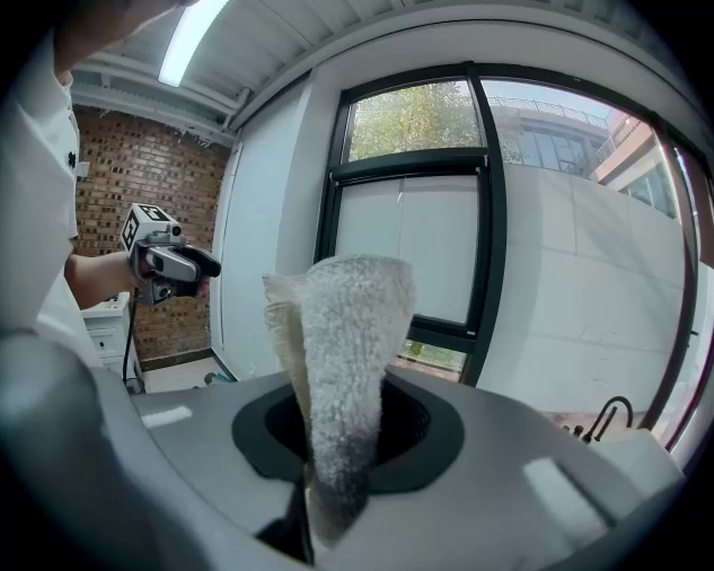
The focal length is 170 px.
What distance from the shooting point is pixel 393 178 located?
74.1 cm

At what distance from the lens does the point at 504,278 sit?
512 mm

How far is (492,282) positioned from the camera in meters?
0.52

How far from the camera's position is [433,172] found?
0.63m

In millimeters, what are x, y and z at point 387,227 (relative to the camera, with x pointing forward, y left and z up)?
(771, -144, 274)

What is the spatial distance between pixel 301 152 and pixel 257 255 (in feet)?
1.91

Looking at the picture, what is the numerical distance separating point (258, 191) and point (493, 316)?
126.8cm

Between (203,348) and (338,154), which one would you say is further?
(203,348)

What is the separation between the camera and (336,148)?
86.1 cm

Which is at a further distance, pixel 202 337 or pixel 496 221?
pixel 202 337

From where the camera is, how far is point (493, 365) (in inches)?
20.87

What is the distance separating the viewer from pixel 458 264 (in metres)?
0.61

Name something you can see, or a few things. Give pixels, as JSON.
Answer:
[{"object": "fluffy white cloth", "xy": [351, 336]}]

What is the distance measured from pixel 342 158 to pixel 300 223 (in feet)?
1.56

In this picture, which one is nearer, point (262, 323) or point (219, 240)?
point (262, 323)

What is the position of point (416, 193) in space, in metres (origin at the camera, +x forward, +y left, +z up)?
(0.688, -0.270, 0.414)

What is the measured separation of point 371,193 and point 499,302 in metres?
0.76

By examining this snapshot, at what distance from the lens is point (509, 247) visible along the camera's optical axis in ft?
1.64
